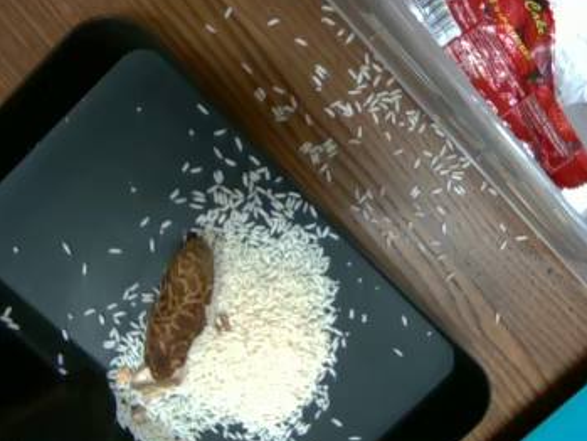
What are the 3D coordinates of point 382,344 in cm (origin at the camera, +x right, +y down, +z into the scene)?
(5.2, 7.1, 31.0)

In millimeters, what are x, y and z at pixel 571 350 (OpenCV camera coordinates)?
(165, 78, 305)

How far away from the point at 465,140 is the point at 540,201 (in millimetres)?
53

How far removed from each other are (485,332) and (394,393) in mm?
64

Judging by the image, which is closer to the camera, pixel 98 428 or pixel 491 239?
pixel 98 428

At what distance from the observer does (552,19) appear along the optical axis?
0.753ft

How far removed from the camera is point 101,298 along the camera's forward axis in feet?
1.03

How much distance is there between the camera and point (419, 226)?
0.30 meters

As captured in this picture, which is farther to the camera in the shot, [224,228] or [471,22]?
[224,228]

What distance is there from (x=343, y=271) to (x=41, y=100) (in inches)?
6.77

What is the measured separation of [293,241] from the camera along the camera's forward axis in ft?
0.99

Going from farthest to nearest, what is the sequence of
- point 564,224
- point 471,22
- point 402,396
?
point 402,396, point 564,224, point 471,22

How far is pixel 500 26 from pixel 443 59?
0.06m

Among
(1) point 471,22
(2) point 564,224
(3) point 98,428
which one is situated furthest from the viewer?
(2) point 564,224

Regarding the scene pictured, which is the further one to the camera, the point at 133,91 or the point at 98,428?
the point at 133,91

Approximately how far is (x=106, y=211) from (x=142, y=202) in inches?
0.75

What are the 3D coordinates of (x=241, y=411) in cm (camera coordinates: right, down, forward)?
(-2.8, 10.9, 32.3)

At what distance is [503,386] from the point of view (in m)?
0.31

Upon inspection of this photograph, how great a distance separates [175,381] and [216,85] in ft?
0.54

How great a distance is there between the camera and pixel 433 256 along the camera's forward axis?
30.0 cm

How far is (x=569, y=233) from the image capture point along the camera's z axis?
28.5 cm

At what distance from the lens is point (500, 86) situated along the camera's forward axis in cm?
24.0

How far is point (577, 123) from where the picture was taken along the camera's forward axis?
0.904 feet
